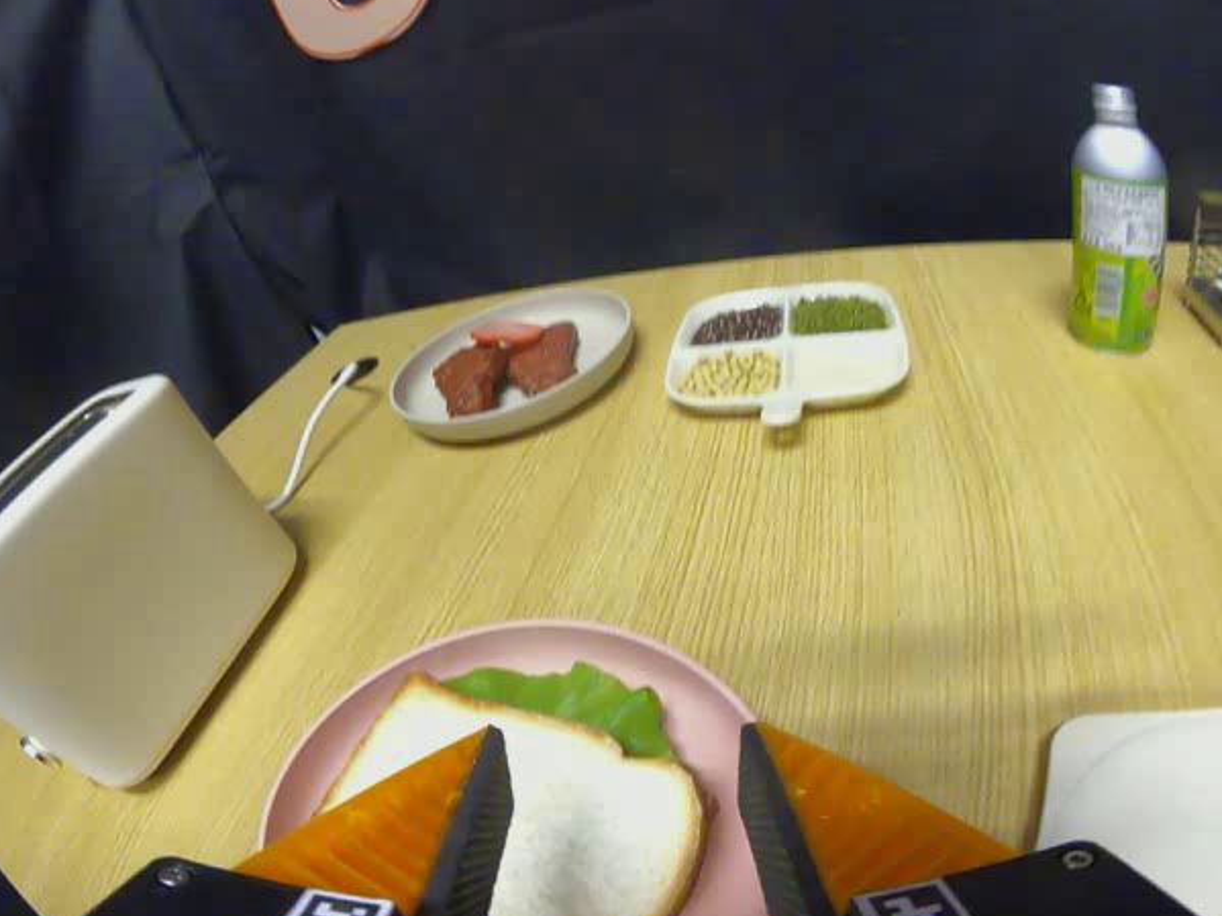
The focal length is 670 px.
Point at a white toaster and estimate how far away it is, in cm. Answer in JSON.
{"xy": [90, 590], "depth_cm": 23.8}
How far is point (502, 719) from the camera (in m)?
0.216
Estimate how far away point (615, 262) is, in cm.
77.9
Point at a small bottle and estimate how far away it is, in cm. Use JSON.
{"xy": [1116, 158], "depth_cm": 26.7}
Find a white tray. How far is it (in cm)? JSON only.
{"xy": [835, 366], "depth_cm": 39.6}
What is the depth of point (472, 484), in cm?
41.9
